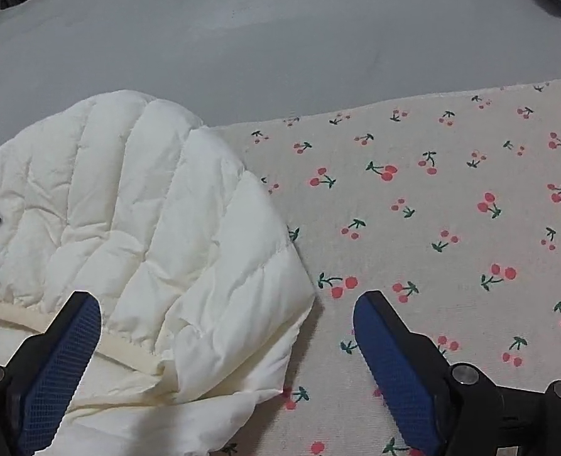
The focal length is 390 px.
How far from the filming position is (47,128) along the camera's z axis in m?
0.185

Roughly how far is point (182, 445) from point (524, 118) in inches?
9.83

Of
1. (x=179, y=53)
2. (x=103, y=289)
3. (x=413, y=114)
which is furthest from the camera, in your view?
(x=179, y=53)

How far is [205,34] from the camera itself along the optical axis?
33.4 centimetres

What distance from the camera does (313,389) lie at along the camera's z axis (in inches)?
5.95

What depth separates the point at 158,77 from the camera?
0.311 m

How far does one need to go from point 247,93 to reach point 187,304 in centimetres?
17.8

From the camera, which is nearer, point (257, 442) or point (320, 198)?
point (257, 442)

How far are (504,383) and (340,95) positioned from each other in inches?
8.10

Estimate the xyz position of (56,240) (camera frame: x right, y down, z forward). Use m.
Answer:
(-0.122, 0.010, 0.186)

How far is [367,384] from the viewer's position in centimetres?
14.7

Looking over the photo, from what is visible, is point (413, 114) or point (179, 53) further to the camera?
point (179, 53)

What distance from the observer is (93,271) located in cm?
16.9

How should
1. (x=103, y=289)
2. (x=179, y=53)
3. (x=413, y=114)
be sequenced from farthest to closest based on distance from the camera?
(x=179, y=53) > (x=413, y=114) > (x=103, y=289)

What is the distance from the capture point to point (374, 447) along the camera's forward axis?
0.429 feet

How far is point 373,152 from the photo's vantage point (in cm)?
21.5

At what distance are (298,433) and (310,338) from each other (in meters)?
0.043

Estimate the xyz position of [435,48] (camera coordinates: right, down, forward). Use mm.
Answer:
(129, -137, 265)

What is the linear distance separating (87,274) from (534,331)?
0.683ft

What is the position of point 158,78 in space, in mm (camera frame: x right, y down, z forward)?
(-106, -132, 310)

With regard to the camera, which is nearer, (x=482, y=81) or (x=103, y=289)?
(x=103, y=289)

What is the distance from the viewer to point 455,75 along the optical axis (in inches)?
9.66

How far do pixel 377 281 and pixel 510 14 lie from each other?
0.977 ft
